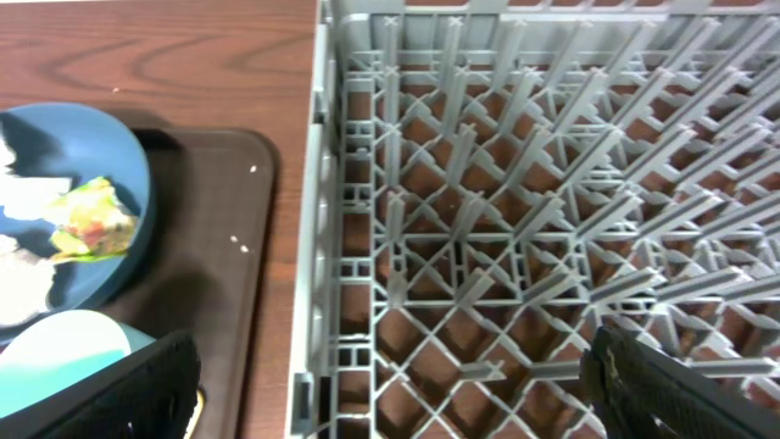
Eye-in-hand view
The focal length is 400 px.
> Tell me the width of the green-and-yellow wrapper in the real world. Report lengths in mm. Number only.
63
